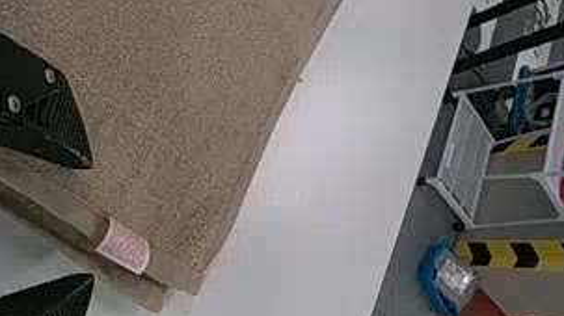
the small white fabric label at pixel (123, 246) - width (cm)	1.8
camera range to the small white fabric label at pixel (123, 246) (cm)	20.2
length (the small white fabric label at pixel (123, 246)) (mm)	25
